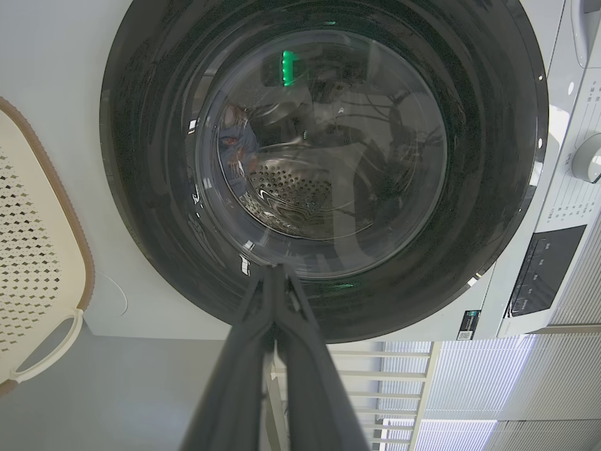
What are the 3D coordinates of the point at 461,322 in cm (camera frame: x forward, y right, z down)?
(45.4, 22.9, 13.9)

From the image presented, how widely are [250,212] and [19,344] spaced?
30.4 centimetres

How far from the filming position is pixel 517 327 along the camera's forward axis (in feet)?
1.49

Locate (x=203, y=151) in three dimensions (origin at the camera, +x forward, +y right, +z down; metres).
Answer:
(0.361, -0.118, -0.088)

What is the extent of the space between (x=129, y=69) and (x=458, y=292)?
434 mm

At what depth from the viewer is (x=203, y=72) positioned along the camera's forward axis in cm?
29.8

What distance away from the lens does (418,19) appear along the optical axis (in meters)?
0.27

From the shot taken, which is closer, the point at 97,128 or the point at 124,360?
the point at 97,128

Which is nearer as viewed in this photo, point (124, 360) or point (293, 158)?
point (293, 158)

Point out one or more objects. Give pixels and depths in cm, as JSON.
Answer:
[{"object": "door", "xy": [146, 126], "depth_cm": 30.6}]

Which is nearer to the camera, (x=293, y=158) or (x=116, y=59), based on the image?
(x=116, y=59)

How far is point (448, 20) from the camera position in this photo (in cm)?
27.0

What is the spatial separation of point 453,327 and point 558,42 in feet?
1.20

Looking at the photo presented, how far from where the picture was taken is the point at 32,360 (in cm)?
30.6

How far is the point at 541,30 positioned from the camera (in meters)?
0.28

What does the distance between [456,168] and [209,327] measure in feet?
1.38

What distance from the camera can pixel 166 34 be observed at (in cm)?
26.5

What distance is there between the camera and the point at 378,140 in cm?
35.9
